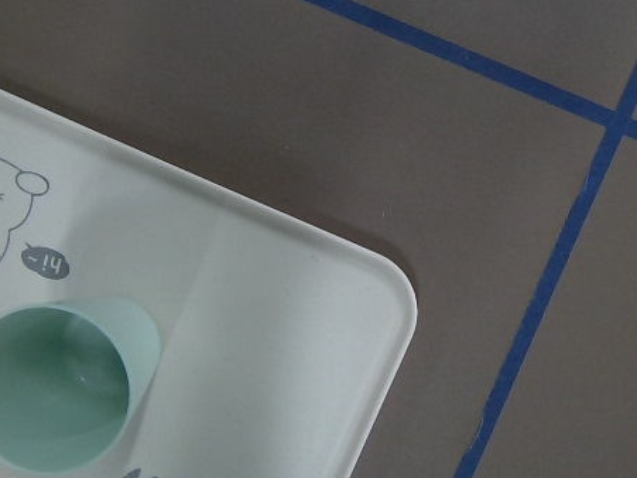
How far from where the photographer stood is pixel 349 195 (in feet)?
1.207

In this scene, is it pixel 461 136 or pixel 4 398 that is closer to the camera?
pixel 4 398

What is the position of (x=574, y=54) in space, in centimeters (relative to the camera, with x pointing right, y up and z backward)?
(14.3, 10.3, -35.8)

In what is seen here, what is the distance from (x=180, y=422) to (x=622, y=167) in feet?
0.949

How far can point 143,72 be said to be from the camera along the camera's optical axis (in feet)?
1.199

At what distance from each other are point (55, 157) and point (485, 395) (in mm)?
278

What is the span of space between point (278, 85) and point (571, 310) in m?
0.209

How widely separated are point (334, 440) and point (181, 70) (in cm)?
22.6

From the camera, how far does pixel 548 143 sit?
1.189 feet

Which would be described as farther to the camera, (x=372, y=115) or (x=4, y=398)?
(x=372, y=115)

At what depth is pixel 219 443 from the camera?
0.377 metres

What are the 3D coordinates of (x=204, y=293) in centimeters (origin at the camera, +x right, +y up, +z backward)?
(-6.4, -3.1, -37.1)

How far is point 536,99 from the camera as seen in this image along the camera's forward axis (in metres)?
0.361

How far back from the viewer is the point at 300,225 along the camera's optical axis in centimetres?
36.6

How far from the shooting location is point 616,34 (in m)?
0.357

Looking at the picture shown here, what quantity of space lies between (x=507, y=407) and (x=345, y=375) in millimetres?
95

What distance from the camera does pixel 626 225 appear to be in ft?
1.198

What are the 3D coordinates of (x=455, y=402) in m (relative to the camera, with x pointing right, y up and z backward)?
(0.079, -0.093, -0.375)

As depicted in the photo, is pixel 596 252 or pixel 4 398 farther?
pixel 596 252

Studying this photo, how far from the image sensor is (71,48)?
36.5cm

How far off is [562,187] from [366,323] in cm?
13.5
